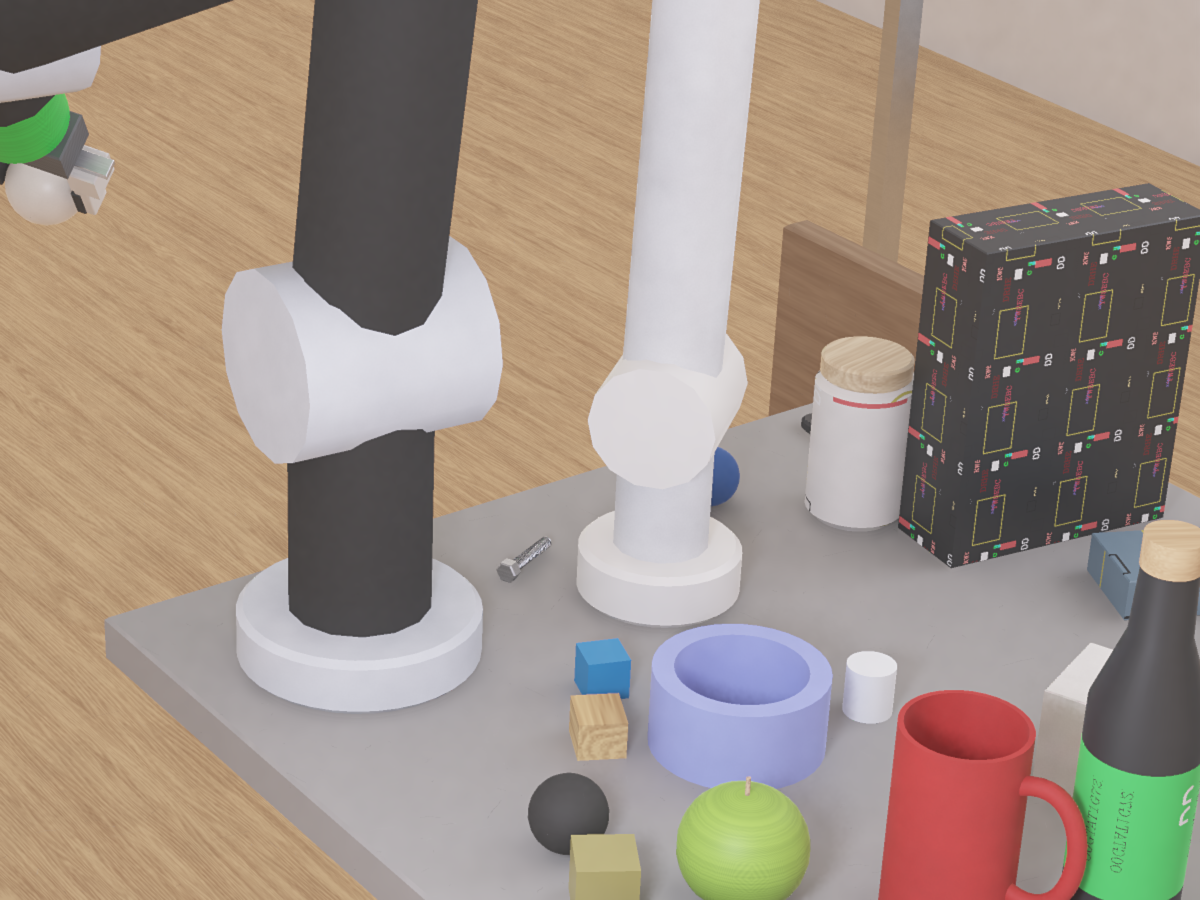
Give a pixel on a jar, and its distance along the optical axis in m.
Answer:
(859, 433), 1.728 m

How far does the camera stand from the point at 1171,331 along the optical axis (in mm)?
1733

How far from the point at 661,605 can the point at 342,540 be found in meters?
0.216

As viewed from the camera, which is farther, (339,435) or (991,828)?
(339,435)

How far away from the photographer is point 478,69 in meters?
5.397

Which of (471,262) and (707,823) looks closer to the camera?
(707,823)

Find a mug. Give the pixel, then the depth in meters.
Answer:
[967,802], 1.321 meters

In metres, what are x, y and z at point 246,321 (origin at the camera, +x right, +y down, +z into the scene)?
(-0.194, -0.071, 1.492)

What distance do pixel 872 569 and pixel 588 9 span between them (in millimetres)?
4199

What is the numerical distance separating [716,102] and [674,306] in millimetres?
125

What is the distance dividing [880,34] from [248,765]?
440.7 cm

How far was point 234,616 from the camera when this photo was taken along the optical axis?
1632mm

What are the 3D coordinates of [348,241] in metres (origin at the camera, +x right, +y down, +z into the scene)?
(-0.132, -0.110, 1.428)

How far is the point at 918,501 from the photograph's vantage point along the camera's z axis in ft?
5.721

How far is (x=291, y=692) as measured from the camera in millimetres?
1538

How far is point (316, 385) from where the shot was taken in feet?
4.732

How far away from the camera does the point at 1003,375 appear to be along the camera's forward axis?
5.503 ft

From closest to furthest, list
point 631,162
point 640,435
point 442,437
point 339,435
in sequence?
point 339,435, point 640,435, point 442,437, point 631,162

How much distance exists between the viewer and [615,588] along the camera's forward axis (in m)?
1.635
